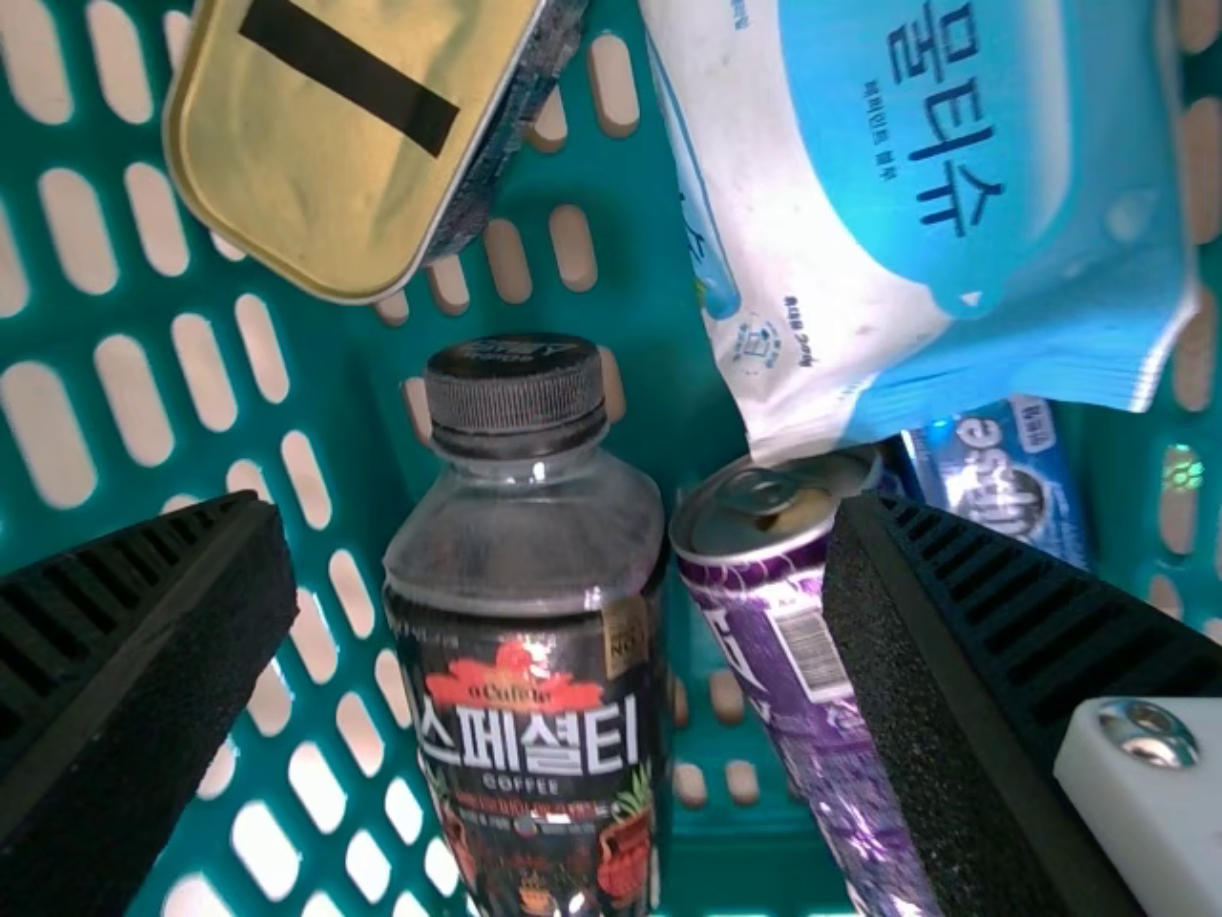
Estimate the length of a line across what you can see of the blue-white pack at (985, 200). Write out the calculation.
Actual size ≈ 8.7 cm
Opposite edges: (688, 232), (1178, 180)
Apparent size = √((1178 - 688)² + (232 - 180)²) = 493 px
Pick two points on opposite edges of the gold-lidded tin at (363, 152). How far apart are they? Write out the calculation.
Actual size ≈ 6.8 cm
Opposite edges: (167, 152), (512, 152)
Apparent size = 512 - 167 = 345 px
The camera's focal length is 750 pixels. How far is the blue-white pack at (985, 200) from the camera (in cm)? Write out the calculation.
Depth = focal length · actual size / apparent size = 750 · 8.7 / 493 = 13.2 cm
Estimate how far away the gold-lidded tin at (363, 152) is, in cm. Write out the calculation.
Depth = focal length · actual size / apparent size = 750 · 6.8 / 345 = 14.8 cm
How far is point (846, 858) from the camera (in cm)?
19.1
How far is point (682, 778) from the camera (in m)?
0.257
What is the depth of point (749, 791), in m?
0.256
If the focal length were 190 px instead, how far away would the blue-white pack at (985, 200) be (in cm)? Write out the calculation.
Depth = focal length · actual size / apparent size = 190 · 8.7 / 493 = 3.4 cm
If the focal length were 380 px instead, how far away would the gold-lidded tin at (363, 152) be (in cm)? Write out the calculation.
Depth = focal length · actual size / apparent size = 380 · 6.8 / 345 = 7.5 cm
